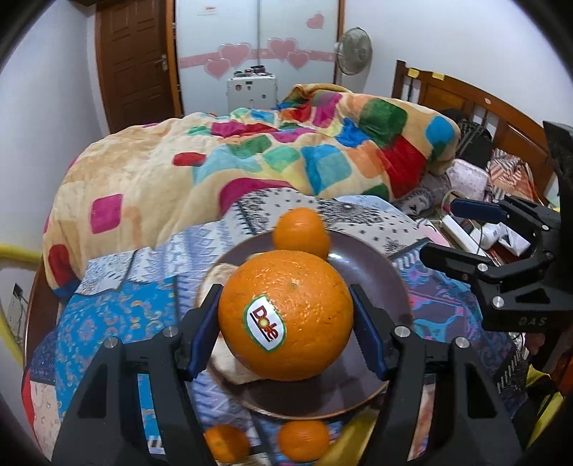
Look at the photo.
how far apart the surface at 425,337 and the surface at 177,76
Round it.
2.02 m

Depth reading at the surface at 106,209? Round it.
0.34 m

Quick check: how far is the surface at 106,209 from the surface at 323,136? Round it.
0.58 m

Taking depth into account, what's the distance between the surface at 435,165 and the surface at 233,412? Round it.
0.77 m

distance camera the surface at 233,412
Round it.
0.12 m

